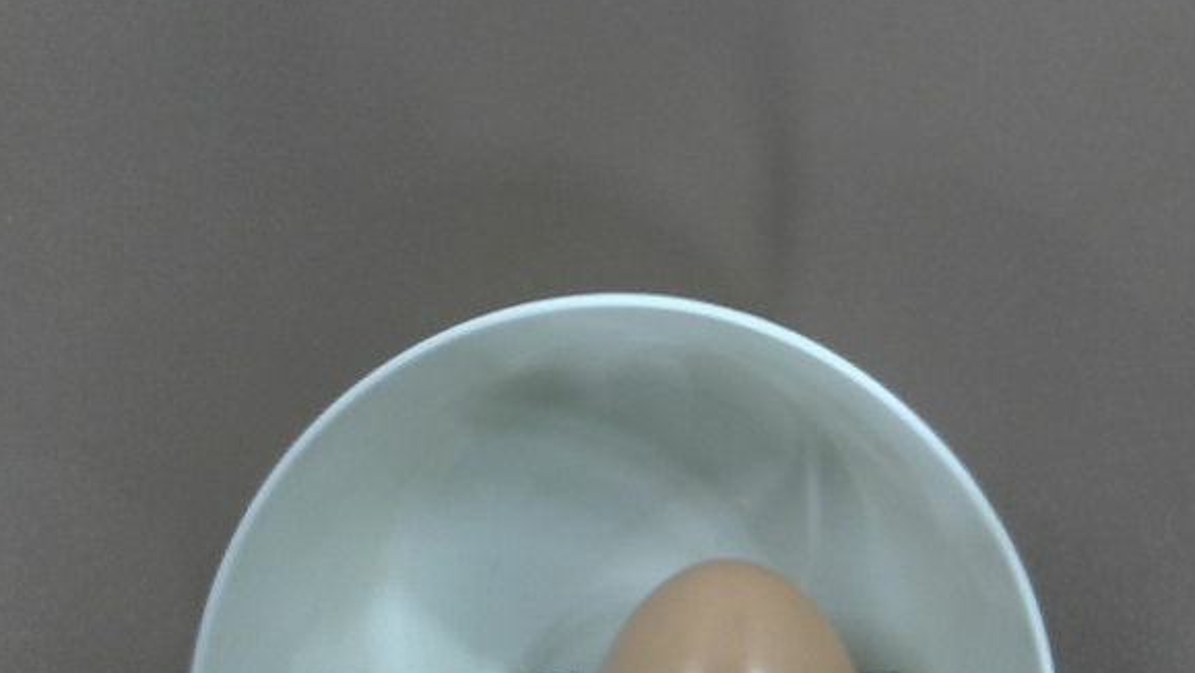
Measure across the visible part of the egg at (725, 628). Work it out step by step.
Real span ≈ 3.3 cm
Opposite edges: (622, 628), (834, 628)
Apparent span = 834 - 622 = 212 px
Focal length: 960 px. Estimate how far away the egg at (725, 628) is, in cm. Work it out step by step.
Distance = focal length * real span / apparent span = 960 * 3.3 / 212 = 14.9 cm
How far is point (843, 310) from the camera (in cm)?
17.7
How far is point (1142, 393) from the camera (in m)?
0.174
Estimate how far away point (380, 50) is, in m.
0.184
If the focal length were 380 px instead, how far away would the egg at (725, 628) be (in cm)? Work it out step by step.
Distance = focal length * real span / apparent span = 380 * 3.3 / 212 = 5.9 cm
